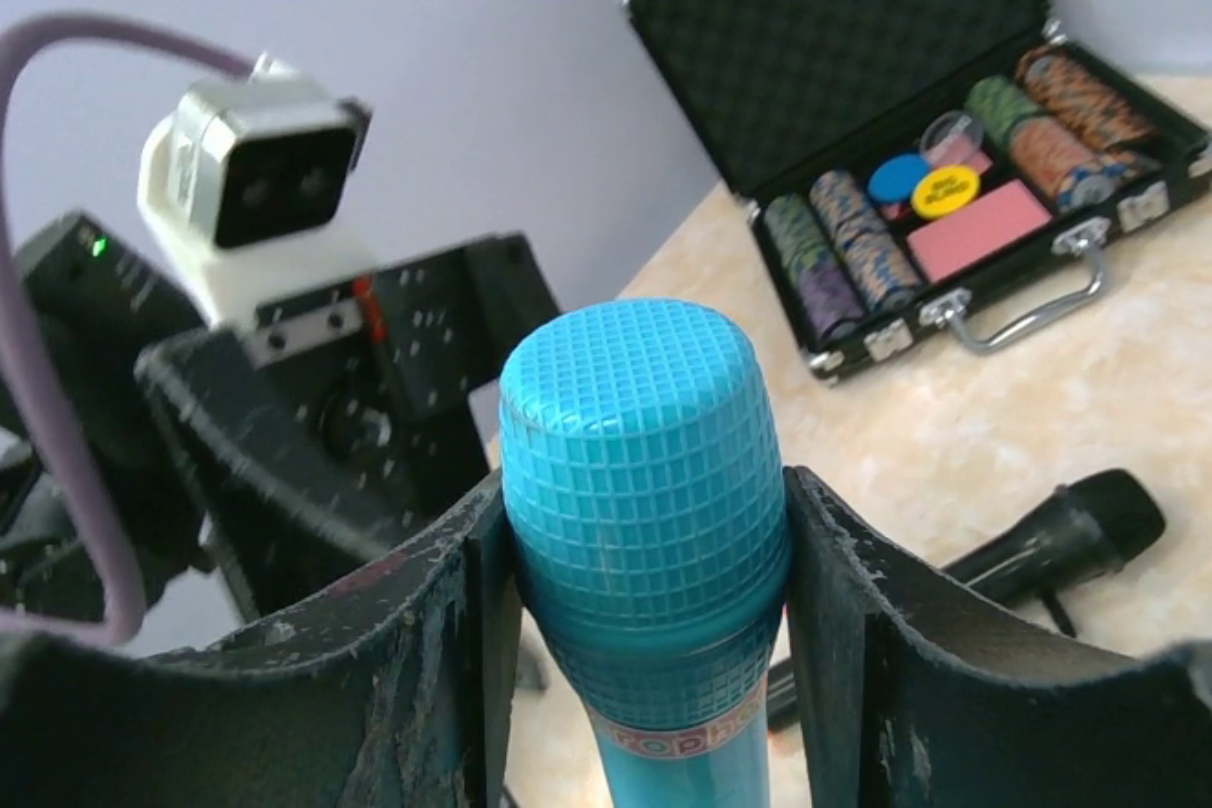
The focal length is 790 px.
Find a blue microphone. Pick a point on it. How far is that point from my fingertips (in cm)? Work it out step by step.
Where the fingertips would meet: at (659, 484), depth ≈ 14.9 cm
Blue microphone: at (644, 498), depth ≈ 10.4 cm
Ahead = object depth − fingertip depth = 10.4 − 14.9 = -4.5 cm
Right of the fingertips ≈ -0.1 cm
Down from the fingertips ≈ -0.4 cm
Total distance = √(ahead² + right² + down²) = √((-4.5)² + (-0.1)² + (-0.4)²) = 4.5 cm
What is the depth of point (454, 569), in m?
0.095
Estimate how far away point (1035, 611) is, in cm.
41.1
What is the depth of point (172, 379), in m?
0.188
